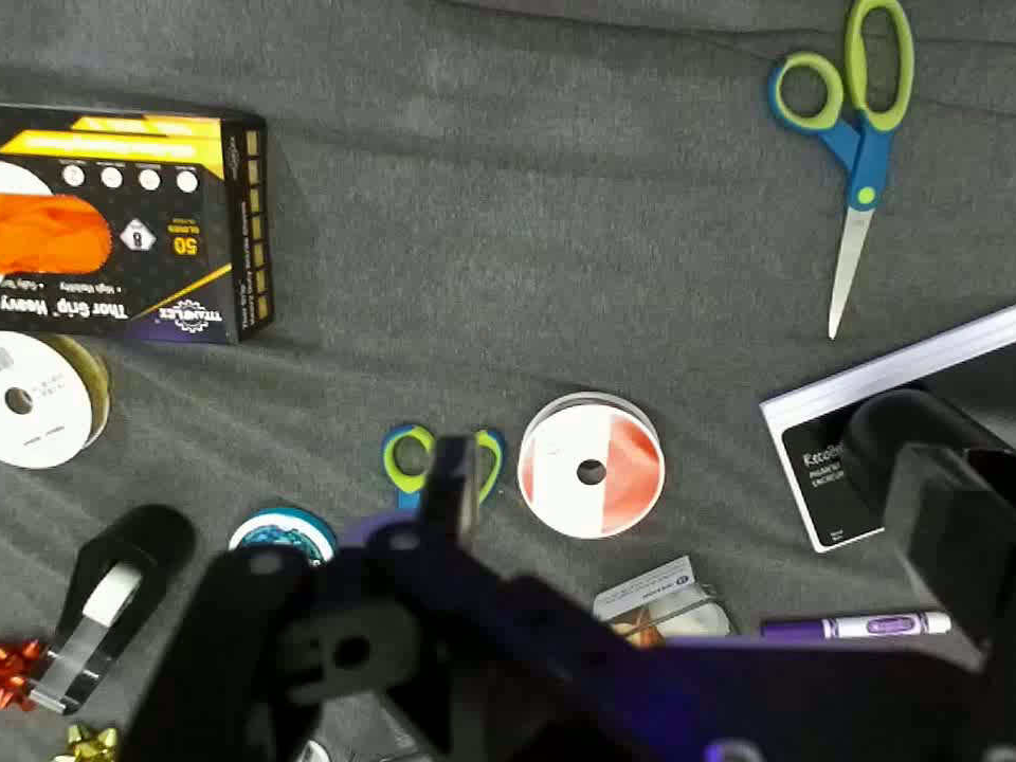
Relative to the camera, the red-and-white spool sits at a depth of 54 cm.
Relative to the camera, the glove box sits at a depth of 44 cm.
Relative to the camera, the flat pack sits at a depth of 50 cm.
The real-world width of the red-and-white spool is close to 10 cm.
